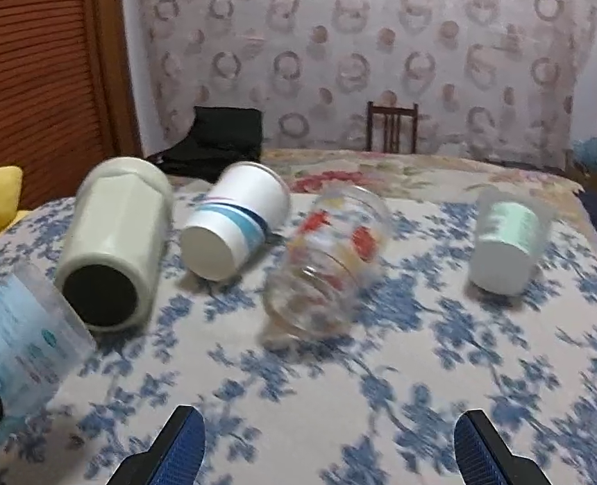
### Estimate how far from the lens pixel (352, 98) is. In m, please.
Roughly 2.025 m.

### Which of pixel (425, 320) and pixel (34, 73) is at the front, depth-wise?
It looks like pixel (425, 320) is nearer.

### Estimate the real-world distance between pixel (376, 128) and pixel (425, 320). In m, please.
It comes to 1.922 m.

### which is nearer, pixel (468, 27) or pixel (339, 199)
I'd say pixel (339, 199).

### Please compare pixel (248, 223) and pixel (376, 128) and say which is nearer to the camera.
pixel (248, 223)

### how far is it pixel (468, 27) to pixel (339, 199)
In m, please.
1.893 m or so.

